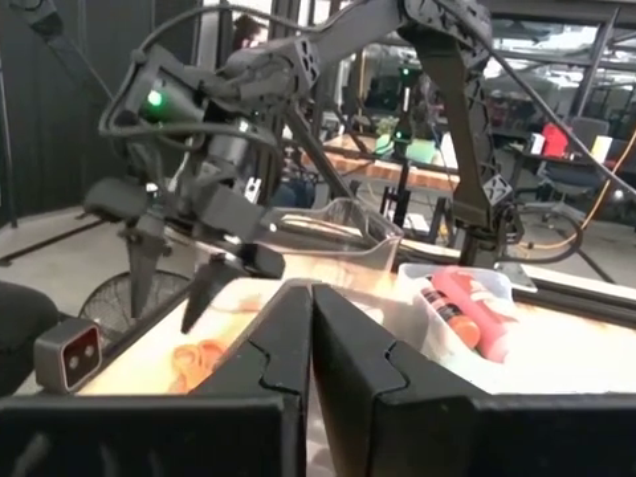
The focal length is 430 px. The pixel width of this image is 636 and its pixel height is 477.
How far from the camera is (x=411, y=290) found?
1.557ft

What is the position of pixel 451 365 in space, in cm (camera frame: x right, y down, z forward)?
(11.5, 11.0, 38.8)

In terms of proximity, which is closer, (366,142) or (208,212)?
(208,212)

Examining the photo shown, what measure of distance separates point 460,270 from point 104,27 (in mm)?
3044

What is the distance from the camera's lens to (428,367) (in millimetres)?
67

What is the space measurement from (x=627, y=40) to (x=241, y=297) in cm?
478.1

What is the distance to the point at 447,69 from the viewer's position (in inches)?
20.67

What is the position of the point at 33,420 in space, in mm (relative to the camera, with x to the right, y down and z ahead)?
(-23, 15, 33)

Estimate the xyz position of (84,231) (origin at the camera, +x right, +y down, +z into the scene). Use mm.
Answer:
(-1539, -48, 2698)

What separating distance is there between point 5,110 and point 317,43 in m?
2.68

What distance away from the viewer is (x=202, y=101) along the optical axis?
1.227ft

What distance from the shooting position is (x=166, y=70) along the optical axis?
0.35 m

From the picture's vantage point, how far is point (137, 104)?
336 millimetres

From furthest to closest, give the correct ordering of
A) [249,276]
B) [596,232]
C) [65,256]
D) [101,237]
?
[596,232]
[101,237]
[65,256]
[249,276]

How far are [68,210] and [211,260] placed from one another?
307.8 cm

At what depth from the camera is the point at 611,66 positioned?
13.205ft

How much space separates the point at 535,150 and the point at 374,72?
143.3cm

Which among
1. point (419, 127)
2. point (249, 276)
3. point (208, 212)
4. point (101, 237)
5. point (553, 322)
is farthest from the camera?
point (101, 237)

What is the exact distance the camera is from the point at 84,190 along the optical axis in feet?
9.95

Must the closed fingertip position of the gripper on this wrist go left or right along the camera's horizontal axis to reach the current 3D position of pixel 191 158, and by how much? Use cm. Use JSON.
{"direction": "left", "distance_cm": 11.2}

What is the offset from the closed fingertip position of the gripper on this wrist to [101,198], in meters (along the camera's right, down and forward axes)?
(-0.170, -0.050, 0.212)

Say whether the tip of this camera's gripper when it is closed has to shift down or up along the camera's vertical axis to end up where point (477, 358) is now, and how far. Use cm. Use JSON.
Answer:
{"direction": "down", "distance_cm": 8.4}

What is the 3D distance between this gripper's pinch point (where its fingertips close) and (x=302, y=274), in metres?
0.41

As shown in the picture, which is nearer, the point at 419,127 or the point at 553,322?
the point at 553,322

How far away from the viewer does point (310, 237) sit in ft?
2.43

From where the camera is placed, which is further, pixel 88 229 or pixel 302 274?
pixel 88 229

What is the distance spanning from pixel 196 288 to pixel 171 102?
0.17m
